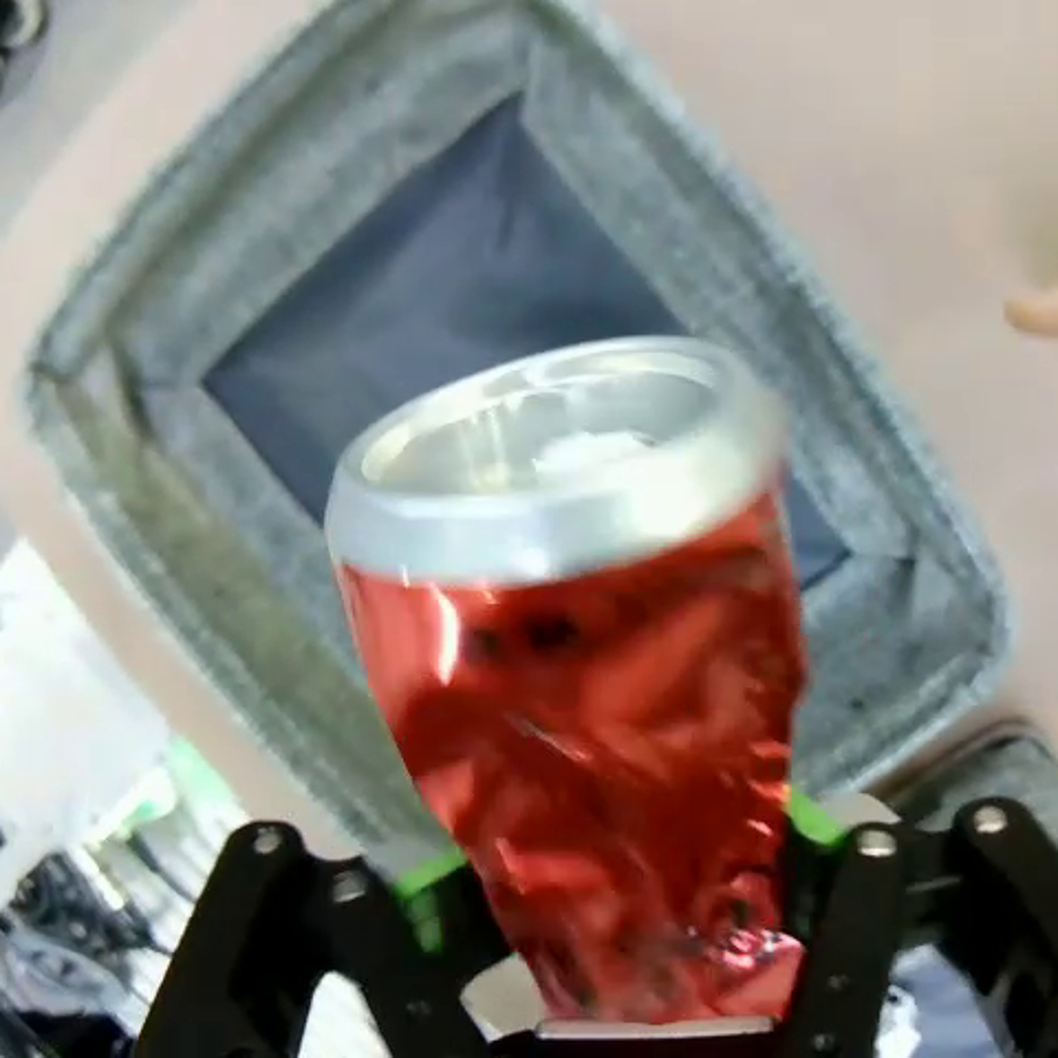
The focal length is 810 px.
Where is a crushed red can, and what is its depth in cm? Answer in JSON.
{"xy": [567, 574], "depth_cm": 7.4}
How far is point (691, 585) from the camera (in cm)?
7.8
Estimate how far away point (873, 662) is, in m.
0.282
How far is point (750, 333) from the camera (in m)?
0.264
